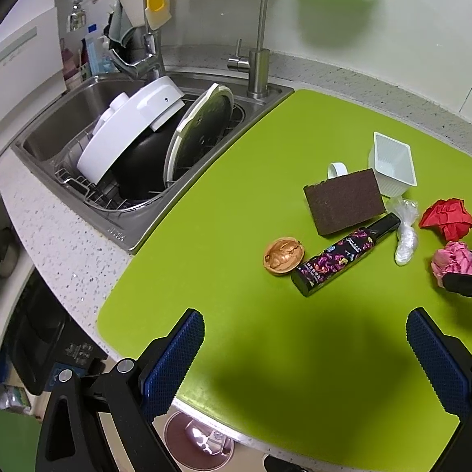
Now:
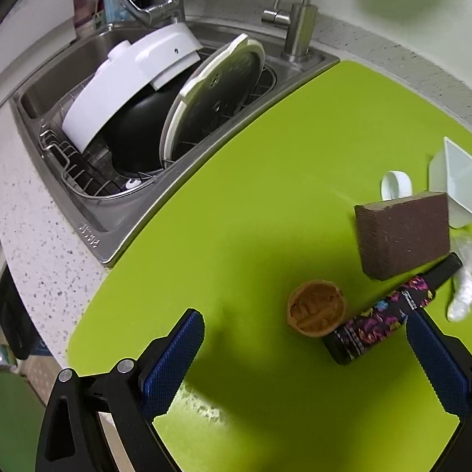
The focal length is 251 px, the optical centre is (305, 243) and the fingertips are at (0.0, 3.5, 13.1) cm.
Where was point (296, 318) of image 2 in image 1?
[269, 263]
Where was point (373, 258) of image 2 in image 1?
[320, 218]
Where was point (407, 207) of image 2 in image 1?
[339, 180]
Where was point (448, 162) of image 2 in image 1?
[376, 149]
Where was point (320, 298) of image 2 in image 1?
[285, 248]
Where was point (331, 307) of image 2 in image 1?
[294, 254]
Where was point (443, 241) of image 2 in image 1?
[375, 202]
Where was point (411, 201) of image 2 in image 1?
[341, 176]
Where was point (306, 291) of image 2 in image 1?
[275, 246]
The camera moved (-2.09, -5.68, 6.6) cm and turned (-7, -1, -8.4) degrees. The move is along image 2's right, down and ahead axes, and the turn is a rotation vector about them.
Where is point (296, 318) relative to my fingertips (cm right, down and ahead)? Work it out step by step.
Match in image 1: (269, 263)
Lens distortion: small
Corrected for the turn = (269, 263) rotated by (7, 1, 8.4) degrees = (273, 227)
Shift in y = 227 − 318 = -91 px
Pixels from centre = 227 − 243 = -16 px
Depth = (focal length × move down − pixels from centre × move ahead) ÷ shift = (251 × (-5.68) − (-16) × 6.6) ÷ (-91) = (-1425.68 − (-105.6)) ÷ (-91) = -1320.08 ÷ (-91) = 14.5 cm
Right of the camera ≈ -0.5 cm
Down from the camera ≈ 4.5 cm
Offset = (right, down, depth) − fingertips = (-0.5, 4.5, 14.5) − (0.0, 3.5, 13.1) = (-0.5, 1.0, 1.4) cm
Between the fingers? maybe
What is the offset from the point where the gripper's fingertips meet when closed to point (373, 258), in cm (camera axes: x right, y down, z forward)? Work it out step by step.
Match in image 1: (320, 218)
Lens distortion: small
Corrected for the turn = (320, 218) rotated by (7, 1, 8.4) degrees = (331, 189)
Shift in y = 189 − 258 = -69 px
Pixels from centre = 189 − 243 = -54 px
Depth = (focal length × move down − pixels from centre × move ahead) ÷ shift = (251 × (-5.68) − (-54) × 6.6) ÷ (-69) = (-1425.68 − (-356.4)) ÷ (-69) = -1069.28 ÷ (-69) = 15.5 cm
Right of the camera = (x − centre x) × depth ÷ focal length = (373 − 305) × 15.5 ÷ 251 = 4.2 cm
Down from the camera = (y − centre y) × depth ÷ focal length = (258 − 243) × 15.5 ÷ 251 = 0.9 cm
Offset = (right, down, depth) − fingertips = (4.2, 0.9, 15.5) − (0.0, 3.5, 13.1) = (4.2, -2.6, 2.4) cm
Between the fingers? no
